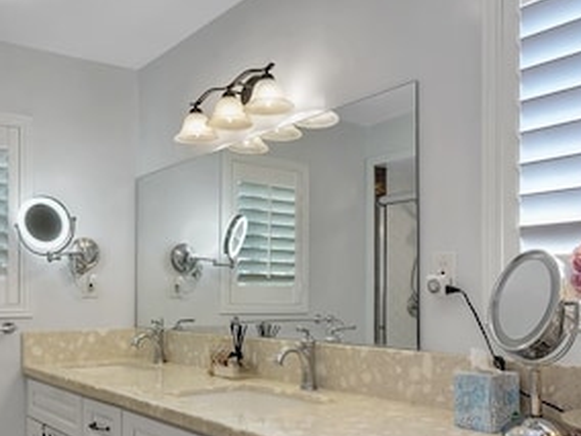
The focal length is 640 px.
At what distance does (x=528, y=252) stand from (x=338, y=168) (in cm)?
83

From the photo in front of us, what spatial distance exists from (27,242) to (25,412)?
78cm

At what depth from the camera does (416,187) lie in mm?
1870

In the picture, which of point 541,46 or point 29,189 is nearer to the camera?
point 541,46

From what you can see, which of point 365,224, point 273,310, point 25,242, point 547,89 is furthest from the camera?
point 25,242

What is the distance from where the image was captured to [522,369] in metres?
1.52

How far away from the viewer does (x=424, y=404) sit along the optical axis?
1766 mm

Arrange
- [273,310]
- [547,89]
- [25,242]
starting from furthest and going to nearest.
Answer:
[25,242]
[273,310]
[547,89]

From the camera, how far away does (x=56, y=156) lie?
3.14 m

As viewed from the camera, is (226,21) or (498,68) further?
(226,21)

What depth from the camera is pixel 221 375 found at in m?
2.46

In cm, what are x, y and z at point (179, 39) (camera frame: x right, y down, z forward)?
(-51, -80, 307)

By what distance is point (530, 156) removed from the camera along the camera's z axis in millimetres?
1580

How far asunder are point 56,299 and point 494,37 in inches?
89.6

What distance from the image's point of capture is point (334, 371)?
6.82 ft

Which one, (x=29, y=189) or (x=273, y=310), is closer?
(x=273, y=310)

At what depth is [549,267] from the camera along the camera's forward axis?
4.68 ft

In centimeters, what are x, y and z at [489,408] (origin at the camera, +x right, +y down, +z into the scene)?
(46, 44, 141)

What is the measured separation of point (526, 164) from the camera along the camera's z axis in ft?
5.20

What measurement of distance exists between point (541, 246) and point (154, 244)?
2.04 meters

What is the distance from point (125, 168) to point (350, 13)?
1.60m

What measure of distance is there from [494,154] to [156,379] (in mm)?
1515

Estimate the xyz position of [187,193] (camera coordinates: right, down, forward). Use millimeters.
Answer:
(-461, -100, 2926)
